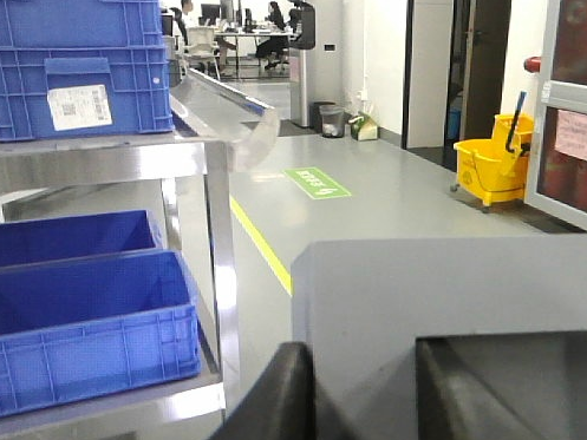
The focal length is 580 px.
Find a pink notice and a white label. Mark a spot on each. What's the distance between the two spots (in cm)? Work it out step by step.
Pink notice: at (578, 135), depth ≈ 287.6 cm
White label: at (79, 106), depth ≈ 107.8 cm
Gap across the image ≈ 160.7 cm
Depth gap = 287.6 - 107.8 = 179.8 cm
Straight-line distance = √(gap across the image² + depth gap²) = √(160.7² + 179.8²) = 241.1 cm
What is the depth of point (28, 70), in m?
1.019
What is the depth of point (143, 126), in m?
1.133
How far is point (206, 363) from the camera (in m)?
1.270
